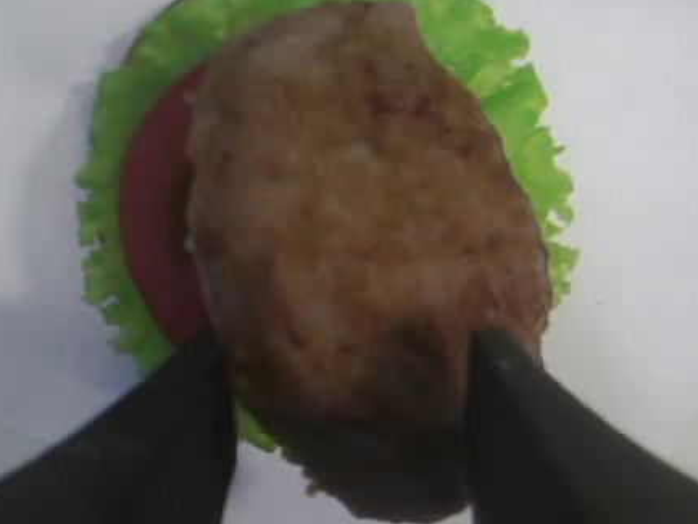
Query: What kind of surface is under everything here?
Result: It is a plain white or light grey surface.
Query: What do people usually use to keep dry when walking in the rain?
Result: An umbrella or a raincoat
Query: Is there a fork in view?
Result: No, there isn't.
Query: Camera-to-brown meat patty at x=360, y=245 range? (Unit: inches)
Result: About 4.5 in.
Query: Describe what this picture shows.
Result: A browned meat patty lies over a red tomato slice and green lettuce on a white surface, with two dark, blurry gripper fingers reaching in from the bottom.
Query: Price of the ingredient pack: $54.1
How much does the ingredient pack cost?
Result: $54.1
